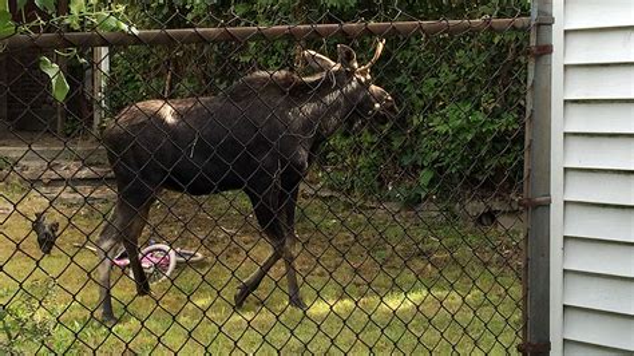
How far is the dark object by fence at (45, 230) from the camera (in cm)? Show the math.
Opposite edges: (45, 212), (39, 248)
Physical span: about 31.5 cm
Span in pixels = sqrt((45 - 39)^2 + (248 - 212)^2) = 36 px
Focal length: about 920 px
Depth = focal length * physical span / span in pixels = 920 * 31.5 / 36 = 805.0 cm
